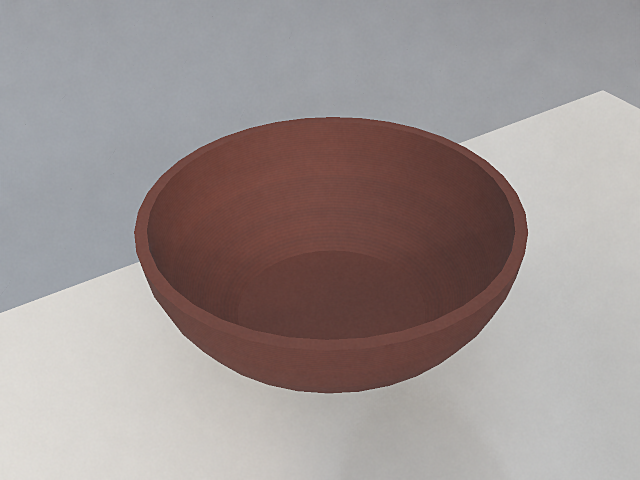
[INFO] depth margin point (258,120) over point (163,243): 59.9 inches
[INFO] point (66,203) depth: 59.3 inches
[INFO] point (303,92) depth estimate: 72.0 inches
